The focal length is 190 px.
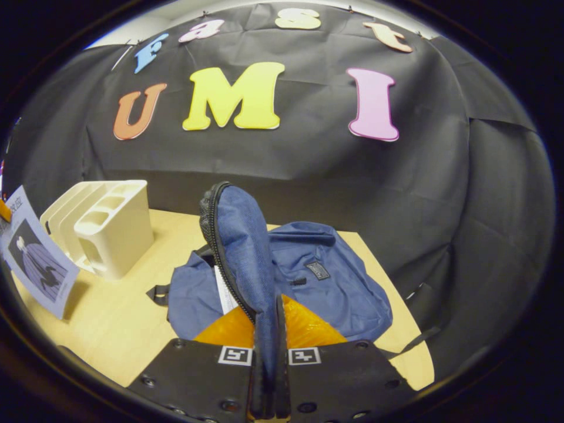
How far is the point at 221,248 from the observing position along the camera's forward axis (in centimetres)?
13.5

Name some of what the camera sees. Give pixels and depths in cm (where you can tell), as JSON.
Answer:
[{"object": "blue schoolbag", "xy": [319, 282], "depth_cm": 32.8}, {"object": "bookshelf", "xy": [101, 226]}]

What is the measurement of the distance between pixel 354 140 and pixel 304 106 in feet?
0.613

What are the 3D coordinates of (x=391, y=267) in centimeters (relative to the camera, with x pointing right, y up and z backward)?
(42.3, -22.8, -62.2)

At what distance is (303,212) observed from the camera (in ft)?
2.082

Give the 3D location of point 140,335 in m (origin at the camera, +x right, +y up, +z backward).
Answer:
(-0.233, -0.227, -0.185)

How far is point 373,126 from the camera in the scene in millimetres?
463

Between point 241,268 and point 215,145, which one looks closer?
point 241,268

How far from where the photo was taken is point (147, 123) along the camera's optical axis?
57.1 centimetres

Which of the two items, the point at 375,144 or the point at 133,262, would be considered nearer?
the point at 133,262

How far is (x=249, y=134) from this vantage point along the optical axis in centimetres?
55.8

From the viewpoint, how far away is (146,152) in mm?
610

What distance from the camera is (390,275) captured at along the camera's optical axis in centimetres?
63.1

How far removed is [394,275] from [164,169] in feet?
3.285

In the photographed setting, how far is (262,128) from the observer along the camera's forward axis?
1.795 feet

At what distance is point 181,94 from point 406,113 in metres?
0.775

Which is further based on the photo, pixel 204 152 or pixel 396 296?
pixel 204 152

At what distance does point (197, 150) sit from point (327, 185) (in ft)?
1.490
